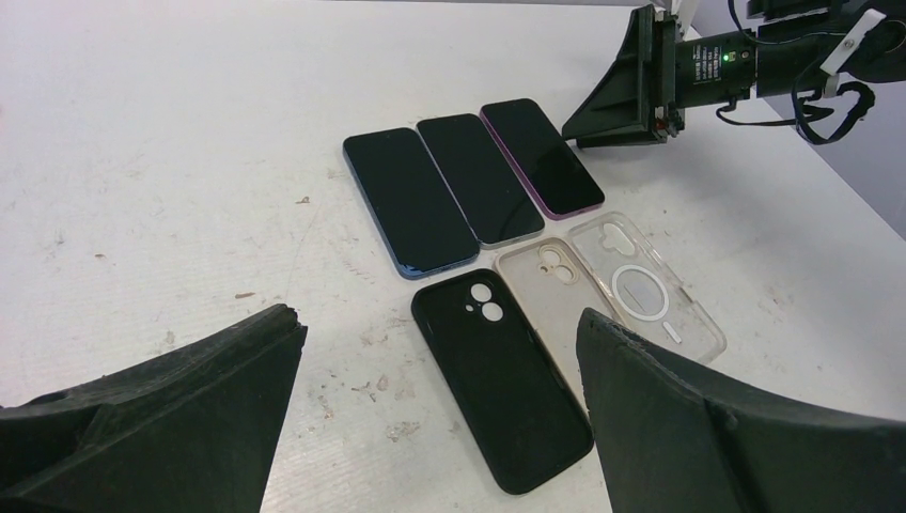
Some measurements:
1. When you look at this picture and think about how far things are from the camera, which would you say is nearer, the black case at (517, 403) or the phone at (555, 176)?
Of the black case at (517, 403) and the phone at (555, 176), nearest the camera position is the black case.
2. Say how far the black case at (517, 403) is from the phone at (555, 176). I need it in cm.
A straight line from the black case at (517, 403) to the phone at (555, 176) would be 22.4 centimetres long.
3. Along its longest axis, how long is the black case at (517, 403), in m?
The overall length of the black case at (517, 403) works out to 0.152 metres.
